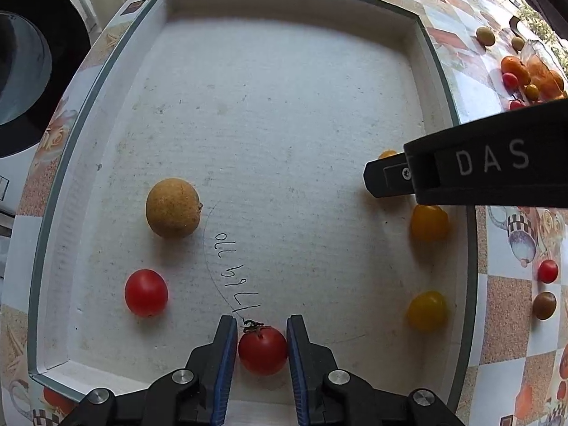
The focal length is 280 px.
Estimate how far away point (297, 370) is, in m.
0.085
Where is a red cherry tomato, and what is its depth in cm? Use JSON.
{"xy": [262, 349], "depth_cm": 11.3}
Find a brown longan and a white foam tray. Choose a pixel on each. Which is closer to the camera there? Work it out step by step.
Brown longan: pixel (172, 208), depth ≈ 11.2 cm
White foam tray: pixel (305, 92), depth ≈ 15.2 cm
Depths: 11.2 < 15.2
Answer: brown longan
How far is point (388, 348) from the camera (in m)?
0.131
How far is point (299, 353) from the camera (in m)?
0.093
